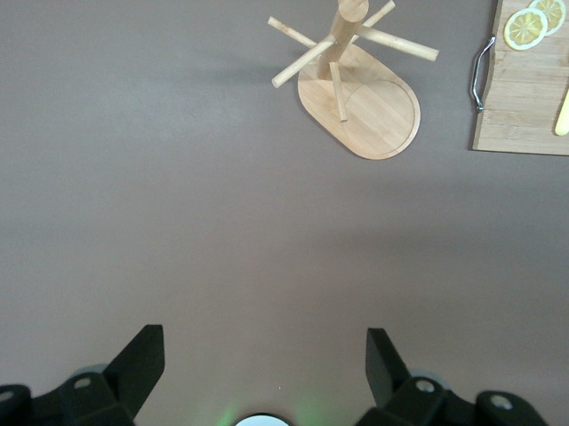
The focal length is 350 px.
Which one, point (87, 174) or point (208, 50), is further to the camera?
point (87, 174)

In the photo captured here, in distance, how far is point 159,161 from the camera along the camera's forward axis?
0.592 meters

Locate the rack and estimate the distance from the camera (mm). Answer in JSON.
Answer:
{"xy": [360, 93], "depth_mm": 557}

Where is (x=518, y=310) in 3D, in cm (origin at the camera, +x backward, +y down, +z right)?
(-64.6, 17.7, 43.8)

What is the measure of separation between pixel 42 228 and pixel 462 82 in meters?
0.774

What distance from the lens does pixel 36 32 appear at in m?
0.550

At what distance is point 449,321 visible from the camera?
65.2cm

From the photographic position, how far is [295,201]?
606mm

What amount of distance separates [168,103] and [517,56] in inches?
22.20

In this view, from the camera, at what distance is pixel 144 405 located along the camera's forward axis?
702 mm

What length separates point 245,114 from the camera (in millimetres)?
575

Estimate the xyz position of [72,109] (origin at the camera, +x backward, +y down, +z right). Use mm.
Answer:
(-575, -181, -362)

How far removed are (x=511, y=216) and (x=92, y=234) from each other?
0.755m

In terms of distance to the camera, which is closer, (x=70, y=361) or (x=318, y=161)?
(x=318, y=161)

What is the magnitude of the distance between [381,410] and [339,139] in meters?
0.521

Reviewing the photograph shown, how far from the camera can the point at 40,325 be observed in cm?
66.3

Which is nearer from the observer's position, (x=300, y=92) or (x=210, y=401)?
(x=300, y=92)

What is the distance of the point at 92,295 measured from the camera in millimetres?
649
